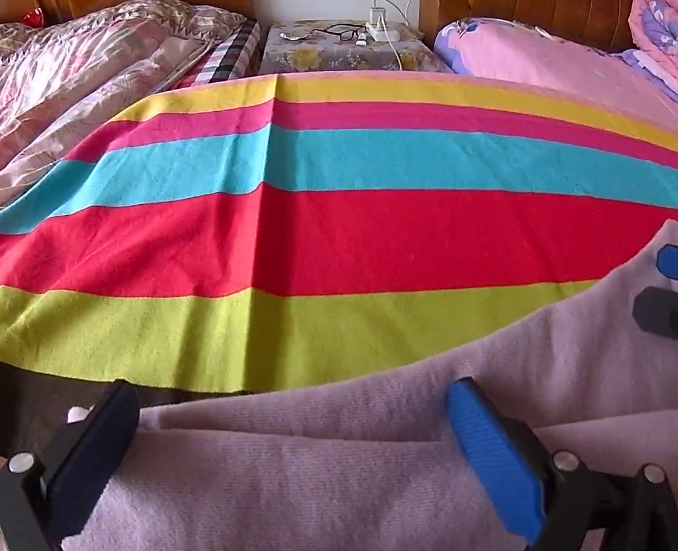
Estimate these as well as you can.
Operator: Need depth of the striped blanket at (295,239) from the camera. Measure in mm.
Robot: Approx. 177 mm.
Operator: Would you say the floral quilt at (53,63) sits under 1300 mm away from the camera?
Robot: Yes.
Operator: What's the depth of the nightstand in this frame? Measure in mm.
Robot: Approx. 940 mm.
Operator: How much distance separates the camera from the point at (522,461)? Measure in mm.
Robot: Approx. 69 mm.
